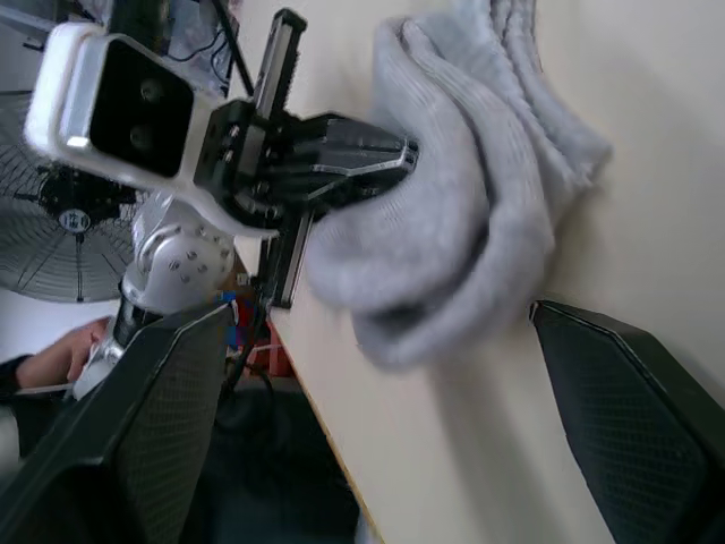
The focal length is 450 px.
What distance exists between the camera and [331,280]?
112mm

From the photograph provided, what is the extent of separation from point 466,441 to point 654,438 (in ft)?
0.255

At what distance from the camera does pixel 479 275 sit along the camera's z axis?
3.58 inches

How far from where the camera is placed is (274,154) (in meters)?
0.173

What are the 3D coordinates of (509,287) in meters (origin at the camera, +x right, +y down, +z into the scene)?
(0.030, 0.004, 0.091)

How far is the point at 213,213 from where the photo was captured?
0.184m

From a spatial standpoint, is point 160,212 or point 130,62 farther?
point 160,212

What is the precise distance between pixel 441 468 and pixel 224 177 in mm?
127

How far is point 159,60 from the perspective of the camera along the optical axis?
15.4 centimetres

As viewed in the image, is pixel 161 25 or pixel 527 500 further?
pixel 161 25

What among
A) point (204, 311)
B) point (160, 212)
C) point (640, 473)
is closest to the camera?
point (640, 473)

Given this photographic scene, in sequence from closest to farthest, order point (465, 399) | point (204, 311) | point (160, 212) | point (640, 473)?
point (640, 473) → point (204, 311) → point (465, 399) → point (160, 212)

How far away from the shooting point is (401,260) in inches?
3.89

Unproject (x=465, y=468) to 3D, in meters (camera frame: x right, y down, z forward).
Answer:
(0.031, 0.061, 0.133)

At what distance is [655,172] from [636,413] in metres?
0.049

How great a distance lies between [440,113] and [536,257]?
0.134ft

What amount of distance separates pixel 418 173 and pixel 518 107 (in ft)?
0.096

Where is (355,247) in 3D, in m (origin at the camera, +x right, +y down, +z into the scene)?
(-0.002, -0.005, 0.114)

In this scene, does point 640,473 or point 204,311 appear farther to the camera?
point 204,311

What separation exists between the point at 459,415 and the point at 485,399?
0.014 metres

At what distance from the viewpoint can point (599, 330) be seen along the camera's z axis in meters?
0.076

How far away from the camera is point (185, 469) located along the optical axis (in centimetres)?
7.2

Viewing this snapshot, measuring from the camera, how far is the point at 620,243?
3.56 inches
